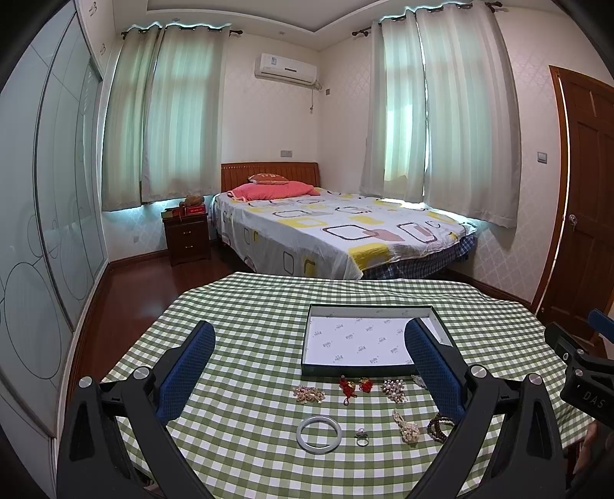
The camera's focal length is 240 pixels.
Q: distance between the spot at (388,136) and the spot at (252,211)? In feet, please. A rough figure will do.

5 ft

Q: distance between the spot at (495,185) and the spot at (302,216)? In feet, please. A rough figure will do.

5 ft

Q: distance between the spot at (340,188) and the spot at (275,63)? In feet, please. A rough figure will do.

6 ft

